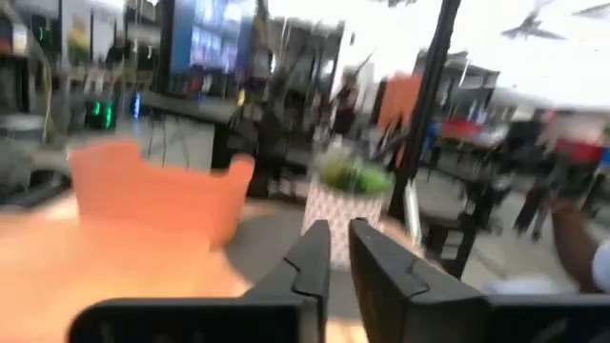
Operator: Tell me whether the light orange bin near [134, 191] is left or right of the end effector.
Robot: left
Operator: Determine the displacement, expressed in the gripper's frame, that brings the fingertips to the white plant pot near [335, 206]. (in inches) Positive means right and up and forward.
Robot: (1.3, -6.3, 13.7)
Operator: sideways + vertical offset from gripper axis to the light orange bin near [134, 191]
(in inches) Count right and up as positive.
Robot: (-10.4, -4.8)
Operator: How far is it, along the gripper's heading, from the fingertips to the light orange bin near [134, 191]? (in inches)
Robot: 12.4
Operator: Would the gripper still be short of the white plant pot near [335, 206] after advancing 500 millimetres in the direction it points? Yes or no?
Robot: no
